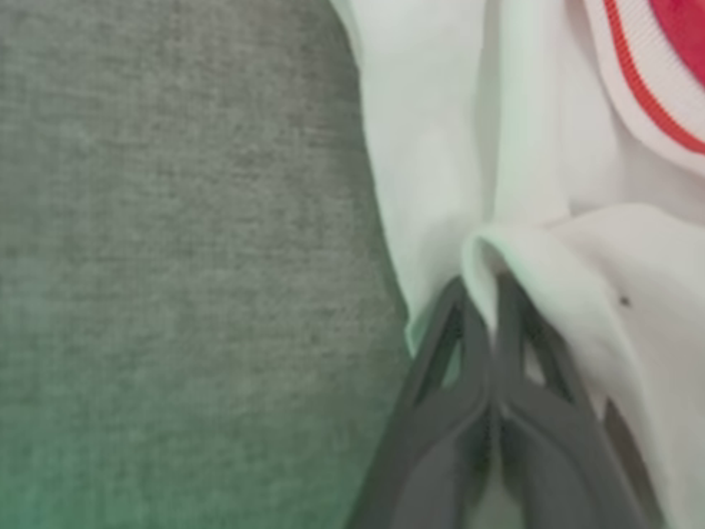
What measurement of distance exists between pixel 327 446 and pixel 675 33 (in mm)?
87

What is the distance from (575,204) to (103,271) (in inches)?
2.41

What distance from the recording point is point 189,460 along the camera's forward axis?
8.6 centimetres

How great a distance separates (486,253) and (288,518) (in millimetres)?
38

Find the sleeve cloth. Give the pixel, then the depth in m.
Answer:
(506,111), 0.097 m

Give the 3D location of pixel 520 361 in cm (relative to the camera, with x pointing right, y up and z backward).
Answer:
(1.8, -1.1, -7.8)

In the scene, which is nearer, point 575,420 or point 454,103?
point 575,420

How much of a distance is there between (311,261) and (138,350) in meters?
0.022

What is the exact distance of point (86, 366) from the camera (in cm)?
8.2

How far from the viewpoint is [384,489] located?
6.9 centimetres

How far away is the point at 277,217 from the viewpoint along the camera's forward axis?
0.303ft

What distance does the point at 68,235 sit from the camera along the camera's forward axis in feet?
0.272

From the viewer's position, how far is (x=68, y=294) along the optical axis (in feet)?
0.270

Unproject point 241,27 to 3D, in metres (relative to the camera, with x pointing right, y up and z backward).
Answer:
(-0.014, 0.031, -0.093)

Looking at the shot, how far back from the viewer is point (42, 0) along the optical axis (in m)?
0.084

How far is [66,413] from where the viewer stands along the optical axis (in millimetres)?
81
